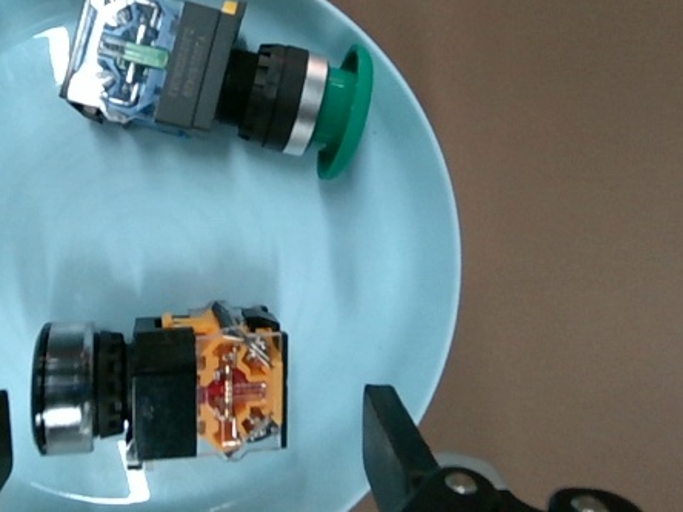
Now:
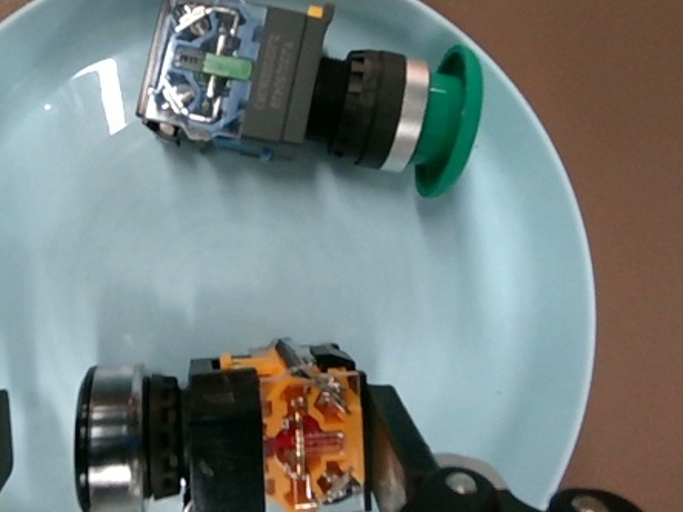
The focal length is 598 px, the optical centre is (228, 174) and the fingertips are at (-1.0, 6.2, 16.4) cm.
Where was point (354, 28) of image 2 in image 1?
[270, 19]
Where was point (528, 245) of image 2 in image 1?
[412, 223]
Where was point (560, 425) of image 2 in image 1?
[427, 374]
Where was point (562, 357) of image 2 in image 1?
[431, 319]
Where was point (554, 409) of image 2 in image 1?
[422, 361]
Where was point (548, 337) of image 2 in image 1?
[422, 302]
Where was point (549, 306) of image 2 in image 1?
[424, 277]
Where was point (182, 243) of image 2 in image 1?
[105, 210]
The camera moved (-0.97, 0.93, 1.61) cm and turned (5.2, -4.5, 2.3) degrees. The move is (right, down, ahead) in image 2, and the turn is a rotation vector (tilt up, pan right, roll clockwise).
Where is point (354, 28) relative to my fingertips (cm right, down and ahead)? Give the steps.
Match in image 1: (270, 19)
Lens distortion: small
With the camera's turn undone = (270, 19) rotated by (-5.2, 4.5, -2.3) degrees = (311, 72)
Parallax in y = 72 - 28 = 44 px
Pixels from centre = 72 - 174 = -102 px
Depth = (focal length × move down - pixels from centre × move ahead) / parallax = (598 × 0.93 - (-102) × 1.61) / 44 = (556.14 - (-164.22)) / 44 = 720.36 / 44 = 16.4 cm
Right of the camera = (x - centre x) × depth / focal length = (354 - 228) × 16.4 / 598 = 3.5 cm
Down from the camera = (y - centre y) × depth / focal length = (28 - 174) × 16.4 / 598 = -4.0 cm
Offset = (right, down, depth) - fingertips = (3.5, -4.0, 16.4) - (-1.0, 6.2, 16.4) = (4.5, -10.2, 0.0) cm
Is that point where the fingertips would close? no
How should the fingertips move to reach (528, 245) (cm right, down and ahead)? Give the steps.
Match in image 1: (412, 223)
Lens distortion: small
With the camera's turn undone = (412, 223) rotated by (-5.2, 4.5, -2.3) degrees = (470, 272)
Parallax in x = 470 - 528 = -58 px
Pixels from centre = 470 - 228 = 242 px
Depth = (focal length × move right - pixels from centre × move ahead) / parallax = (598 × (-0.97) - 242 × 1.61) / (-58) = (-580.06 - 389.62) / (-58) = -969.68 / (-58) = 16.7 cm
Right of the camera = (x - centre x) × depth / focal length = (528 - 228) × 16.7 / 598 = 8.4 cm
Down from the camera = (y - centre y) × depth / focal length = (245 - 174) × 16.7 / 598 = 2.0 cm
Offset = (right, down, depth) - fingertips = (8.4, 2.0, 16.7) - (-1.0, 6.2, 16.4) = (9.4, -4.2, 0.3) cm
Is that point where the fingertips would close? no
